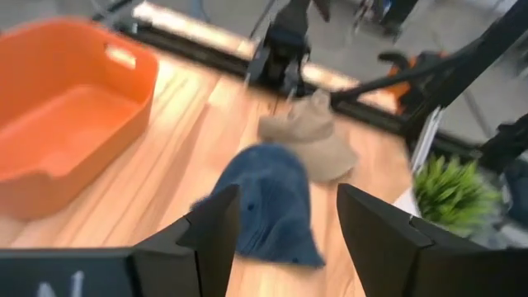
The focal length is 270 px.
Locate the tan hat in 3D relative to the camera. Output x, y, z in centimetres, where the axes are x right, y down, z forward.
(6.7, -4.2, 50.7)
